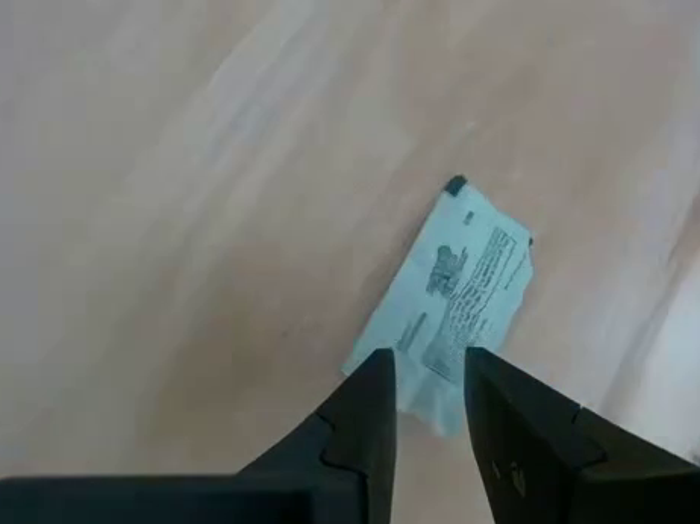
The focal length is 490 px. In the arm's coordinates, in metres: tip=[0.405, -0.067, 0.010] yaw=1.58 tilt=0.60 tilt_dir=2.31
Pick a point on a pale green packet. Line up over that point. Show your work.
Pale green packet: at (456, 303)
Spot straight below the gripper: (405, 358)
Error right in the picture ≈ 0.015 m
Error up in the picture ≈ 0.013 m
Picture right, in the arm's axes = (cos(yaw), sin(yaw)) = (cos(1.58), sin(1.58)) = (-0.009, 1.000)
Picture up, in the arm's axes = (-sin(yaw), cos(yaw)) = (-1.000, -0.009)
Move = error right * picture right + error up * picture up = 0.015 * (-0.009, 1.000) + 0.013 * (-1.000, -0.009) = (-0.013, 0.015) m
Target = tip + move = (0.405, -0.067) + (-0.013, 0.015) = (0.392, -0.052) m
Length of the move = sqrt((-0.013)^2 + 0.015^2) = 0.01985 m
Lined up already (within 0.02 m)? 0.01985 < 0.02, so yes
